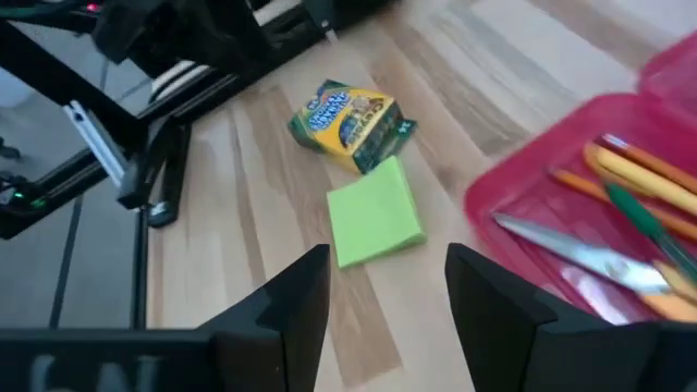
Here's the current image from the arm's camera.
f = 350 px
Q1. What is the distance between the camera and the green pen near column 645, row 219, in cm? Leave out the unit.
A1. 22.2

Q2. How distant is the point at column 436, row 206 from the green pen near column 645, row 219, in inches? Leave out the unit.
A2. 5.4

